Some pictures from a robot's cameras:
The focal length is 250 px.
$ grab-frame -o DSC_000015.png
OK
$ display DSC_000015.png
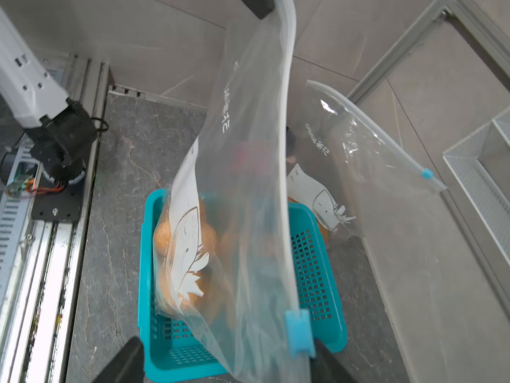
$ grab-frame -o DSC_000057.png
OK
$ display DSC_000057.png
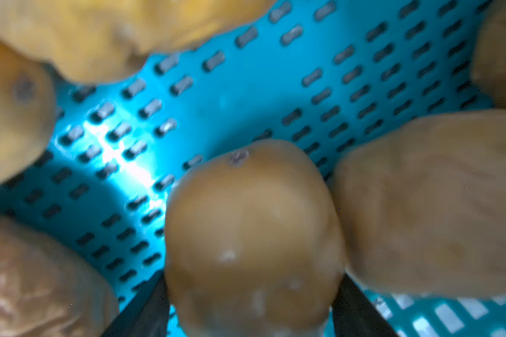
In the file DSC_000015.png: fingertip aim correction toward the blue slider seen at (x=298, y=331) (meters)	right: 0.024 / up: 0.015
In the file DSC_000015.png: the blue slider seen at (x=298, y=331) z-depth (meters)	0.084
